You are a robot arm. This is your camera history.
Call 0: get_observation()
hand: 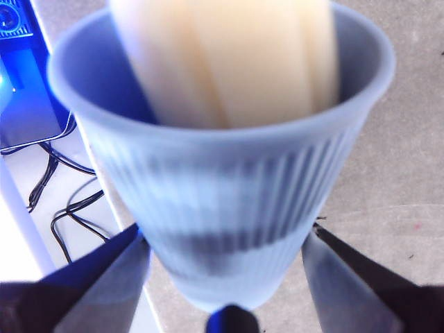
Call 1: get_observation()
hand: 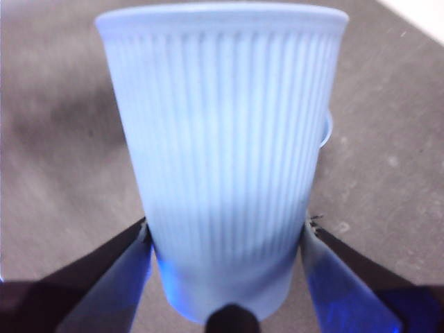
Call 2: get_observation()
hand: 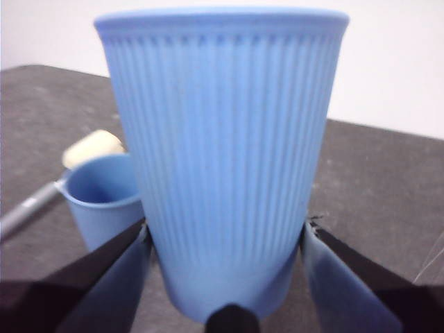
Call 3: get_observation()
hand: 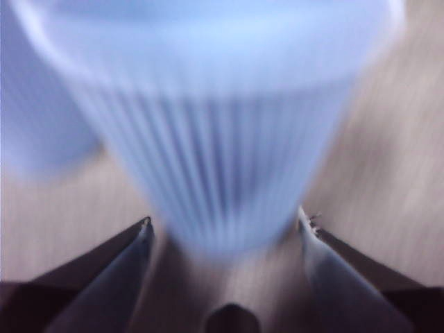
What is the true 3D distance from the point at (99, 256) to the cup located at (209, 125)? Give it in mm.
53 mm

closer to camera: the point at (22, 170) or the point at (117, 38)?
the point at (117, 38)

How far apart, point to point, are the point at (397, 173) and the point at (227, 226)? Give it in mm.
105 mm

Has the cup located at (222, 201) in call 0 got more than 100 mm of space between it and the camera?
nope

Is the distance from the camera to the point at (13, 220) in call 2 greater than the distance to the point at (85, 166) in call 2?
yep

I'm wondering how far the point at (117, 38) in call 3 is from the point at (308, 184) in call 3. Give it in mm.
109 mm

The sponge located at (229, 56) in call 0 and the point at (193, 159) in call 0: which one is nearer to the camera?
the point at (193, 159) in call 0

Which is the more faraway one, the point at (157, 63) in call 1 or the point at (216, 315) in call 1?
the point at (216, 315) in call 1

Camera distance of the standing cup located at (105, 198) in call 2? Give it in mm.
319 mm

